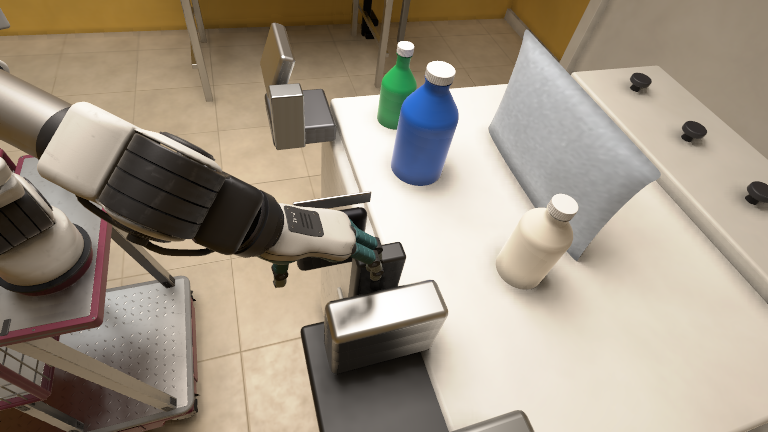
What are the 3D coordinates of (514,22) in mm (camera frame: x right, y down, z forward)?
(1139, -1689, 3647)

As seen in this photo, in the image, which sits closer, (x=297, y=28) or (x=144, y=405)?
(x=144, y=405)

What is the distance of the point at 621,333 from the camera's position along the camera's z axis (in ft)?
2.311

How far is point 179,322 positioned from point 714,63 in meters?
2.713

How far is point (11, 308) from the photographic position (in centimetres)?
83.8

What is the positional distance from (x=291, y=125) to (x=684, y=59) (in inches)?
92.09

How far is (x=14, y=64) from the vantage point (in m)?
2.587

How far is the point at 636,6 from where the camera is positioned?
7.919 ft

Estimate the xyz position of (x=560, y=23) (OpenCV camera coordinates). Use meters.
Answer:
(1.343, -1.464, 3.179)

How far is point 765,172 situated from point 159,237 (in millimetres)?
1248

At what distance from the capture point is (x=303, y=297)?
186.1cm

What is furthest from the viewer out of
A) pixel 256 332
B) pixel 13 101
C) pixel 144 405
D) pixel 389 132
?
pixel 256 332

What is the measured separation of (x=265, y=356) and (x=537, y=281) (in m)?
1.298

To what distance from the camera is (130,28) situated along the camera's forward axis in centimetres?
293.7

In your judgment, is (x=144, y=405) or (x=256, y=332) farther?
(x=256, y=332)

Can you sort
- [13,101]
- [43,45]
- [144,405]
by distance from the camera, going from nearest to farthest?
[13,101] < [144,405] < [43,45]

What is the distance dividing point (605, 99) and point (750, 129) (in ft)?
4.774

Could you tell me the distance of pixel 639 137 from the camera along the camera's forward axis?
3.266 ft

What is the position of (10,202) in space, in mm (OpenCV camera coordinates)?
(-648, -23, 725)

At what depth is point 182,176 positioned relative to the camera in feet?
1.013

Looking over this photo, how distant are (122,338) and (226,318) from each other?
376 mm

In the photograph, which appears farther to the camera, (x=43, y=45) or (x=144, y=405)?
(x=43, y=45)

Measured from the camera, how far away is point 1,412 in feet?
4.358
